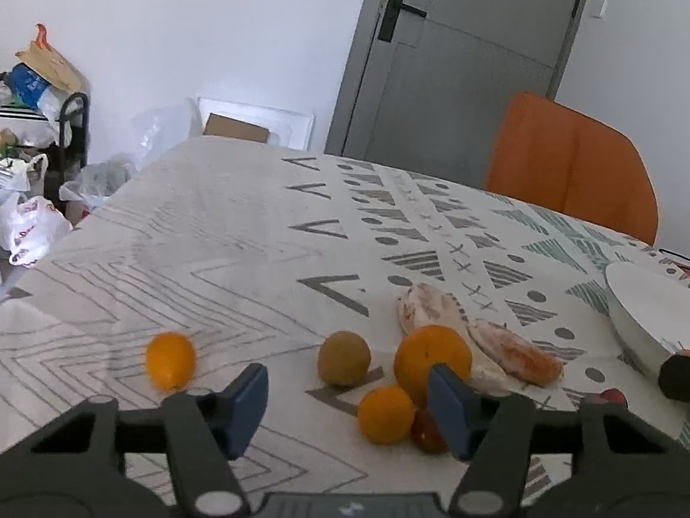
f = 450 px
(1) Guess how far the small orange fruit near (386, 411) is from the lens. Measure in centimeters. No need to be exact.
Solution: It's 18 centimeters away.
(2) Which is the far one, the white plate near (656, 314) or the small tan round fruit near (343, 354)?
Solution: The more distant is the white plate.
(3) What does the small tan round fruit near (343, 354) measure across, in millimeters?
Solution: I'd say 25 millimeters.
